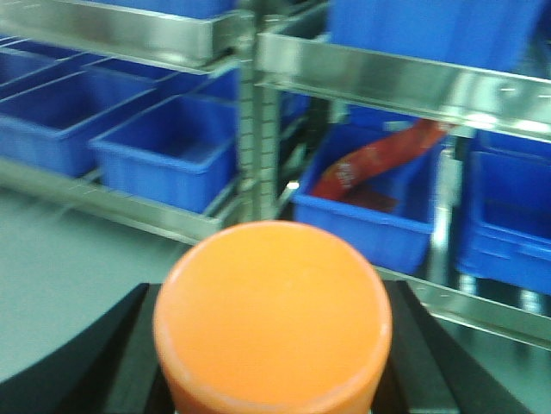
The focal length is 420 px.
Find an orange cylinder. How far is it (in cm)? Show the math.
Pixel: (271, 311)
Edges: (153, 317), (391, 317)
Apparent size = 391 - 153 = 238 px
True size: about 4.7 cm
Distance = focal length * true size / apparent size = 420 * 4.7 / 238 = 8.3 cm
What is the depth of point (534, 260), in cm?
84.5
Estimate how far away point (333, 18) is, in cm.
79.8
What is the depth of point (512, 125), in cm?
72.4
